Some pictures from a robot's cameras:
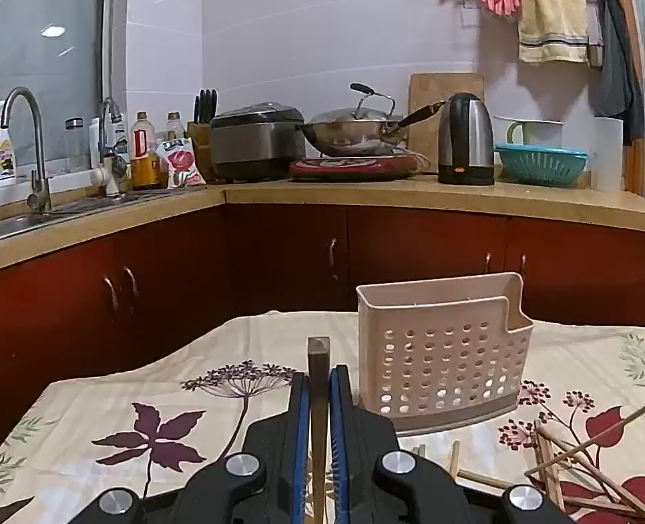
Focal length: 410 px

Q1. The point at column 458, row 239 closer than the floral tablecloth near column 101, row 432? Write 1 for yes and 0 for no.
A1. 0

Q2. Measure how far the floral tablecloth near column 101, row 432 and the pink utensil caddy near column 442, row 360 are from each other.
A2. roughly 0.382 m

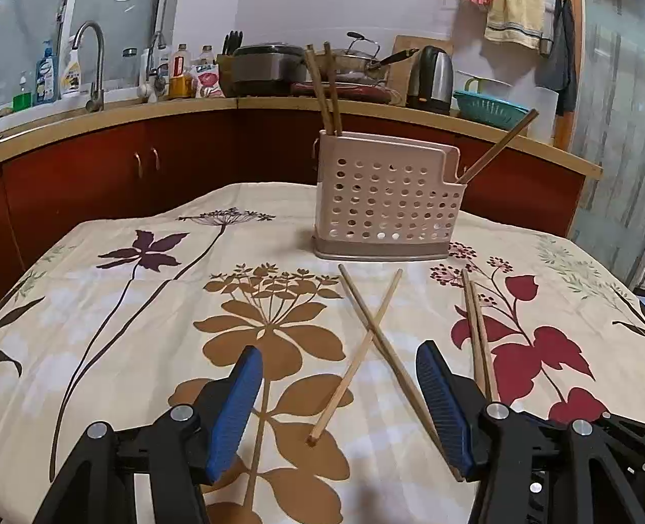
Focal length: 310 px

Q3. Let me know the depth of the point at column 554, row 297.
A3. roughly 0.337 m

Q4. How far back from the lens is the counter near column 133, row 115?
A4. roughly 0.617 m

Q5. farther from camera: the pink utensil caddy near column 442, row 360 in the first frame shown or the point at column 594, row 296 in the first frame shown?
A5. the point at column 594, row 296 in the first frame shown

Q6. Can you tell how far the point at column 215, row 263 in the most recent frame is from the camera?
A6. roughly 0.350 m

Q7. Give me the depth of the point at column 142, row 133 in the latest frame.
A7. roughly 0.667 m

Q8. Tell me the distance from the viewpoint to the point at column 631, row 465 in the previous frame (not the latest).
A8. roughly 0.287 m

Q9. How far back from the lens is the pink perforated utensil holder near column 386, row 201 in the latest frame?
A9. roughly 0.350 m

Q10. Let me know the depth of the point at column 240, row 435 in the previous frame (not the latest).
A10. roughly 0.400 m

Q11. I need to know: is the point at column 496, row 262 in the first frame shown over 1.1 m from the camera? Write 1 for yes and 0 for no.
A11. 0

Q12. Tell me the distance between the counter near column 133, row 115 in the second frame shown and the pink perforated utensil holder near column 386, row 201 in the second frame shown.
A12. roughly 0.687 m

